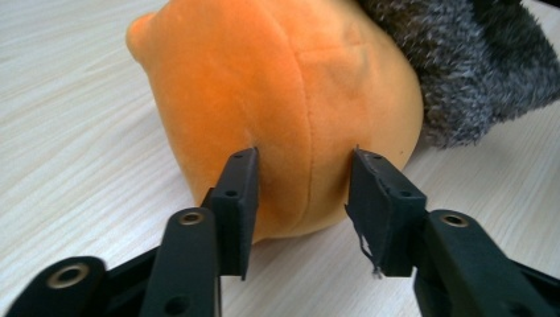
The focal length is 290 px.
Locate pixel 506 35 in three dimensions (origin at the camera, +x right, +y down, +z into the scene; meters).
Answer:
(0.111, -0.060, 0.138)

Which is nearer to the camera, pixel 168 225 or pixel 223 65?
pixel 168 225

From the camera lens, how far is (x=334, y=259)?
15.0 centimetres

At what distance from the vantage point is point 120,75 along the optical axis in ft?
0.736

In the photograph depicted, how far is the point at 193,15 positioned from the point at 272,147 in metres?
0.058

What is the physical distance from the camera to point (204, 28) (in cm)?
10.3

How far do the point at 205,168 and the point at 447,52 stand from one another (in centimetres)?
11.8

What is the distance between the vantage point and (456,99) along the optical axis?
5.28 inches

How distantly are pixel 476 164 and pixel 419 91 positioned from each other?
90mm

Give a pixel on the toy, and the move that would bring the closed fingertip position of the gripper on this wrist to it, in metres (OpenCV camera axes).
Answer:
(284, 112), offset (-0.008, -0.024, -0.004)

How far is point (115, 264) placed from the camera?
0.143 meters

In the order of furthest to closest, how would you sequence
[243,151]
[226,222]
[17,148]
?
[17,148], [243,151], [226,222]

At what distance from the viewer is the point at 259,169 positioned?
101 mm

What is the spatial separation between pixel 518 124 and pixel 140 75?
293 mm

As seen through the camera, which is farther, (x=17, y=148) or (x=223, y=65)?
(x=17, y=148)

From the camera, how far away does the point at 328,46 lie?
10.7 centimetres

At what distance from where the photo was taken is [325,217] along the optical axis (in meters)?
0.117

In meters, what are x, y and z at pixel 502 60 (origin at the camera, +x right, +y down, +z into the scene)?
(0.113, -0.049, 0.143)
